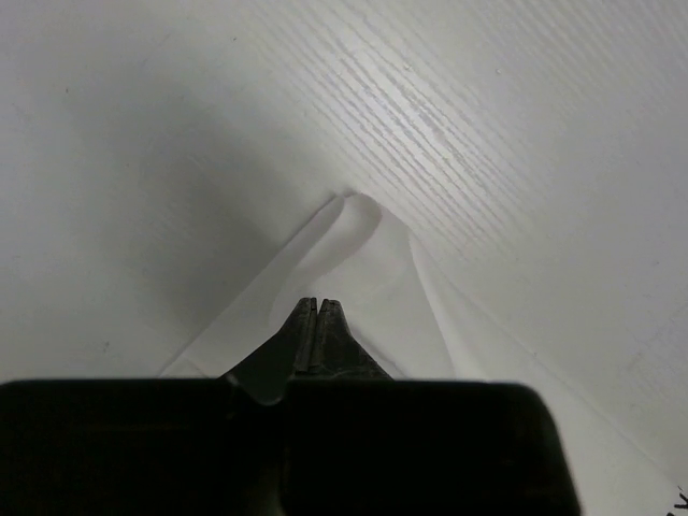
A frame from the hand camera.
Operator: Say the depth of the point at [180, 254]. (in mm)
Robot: 211 mm
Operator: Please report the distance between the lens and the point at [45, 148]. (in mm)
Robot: 193 mm
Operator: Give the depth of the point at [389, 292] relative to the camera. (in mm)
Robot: 224 mm
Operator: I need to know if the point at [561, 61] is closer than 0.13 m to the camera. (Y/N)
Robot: N
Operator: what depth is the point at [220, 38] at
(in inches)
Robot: 7.2 in
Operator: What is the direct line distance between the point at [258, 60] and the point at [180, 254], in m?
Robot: 0.099 m
